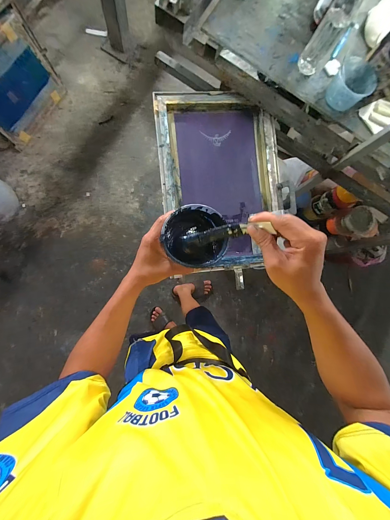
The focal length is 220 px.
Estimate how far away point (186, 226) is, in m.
0.367
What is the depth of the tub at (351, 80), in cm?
63.6
